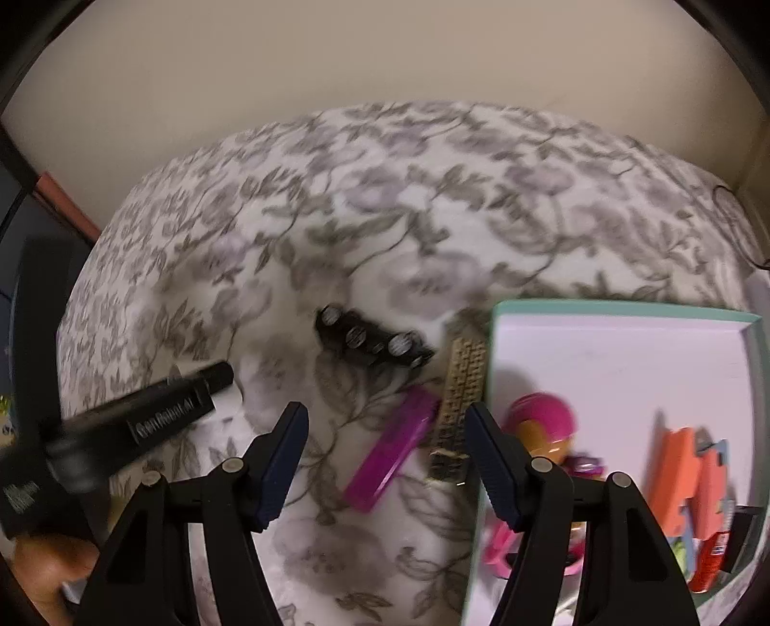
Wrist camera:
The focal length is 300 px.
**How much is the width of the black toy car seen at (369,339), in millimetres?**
25mm.

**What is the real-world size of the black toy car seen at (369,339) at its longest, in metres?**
0.069m.

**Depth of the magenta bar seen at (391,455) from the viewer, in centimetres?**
15.3cm.

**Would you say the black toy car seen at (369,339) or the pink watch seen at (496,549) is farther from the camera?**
The black toy car.

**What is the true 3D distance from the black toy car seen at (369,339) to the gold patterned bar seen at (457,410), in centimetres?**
6.1cm.

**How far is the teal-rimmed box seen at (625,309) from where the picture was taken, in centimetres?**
13.7cm.

